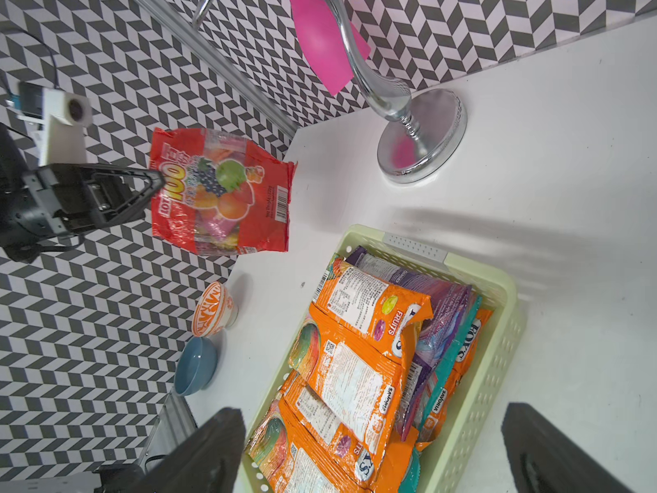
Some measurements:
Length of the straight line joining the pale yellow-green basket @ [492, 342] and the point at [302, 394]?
208 millimetres

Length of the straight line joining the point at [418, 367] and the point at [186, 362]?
575 millimetres

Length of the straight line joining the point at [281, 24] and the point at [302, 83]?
119 millimetres

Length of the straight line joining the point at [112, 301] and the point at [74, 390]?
184 millimetres

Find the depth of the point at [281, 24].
518 millimetres

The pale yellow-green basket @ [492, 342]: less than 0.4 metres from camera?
yes

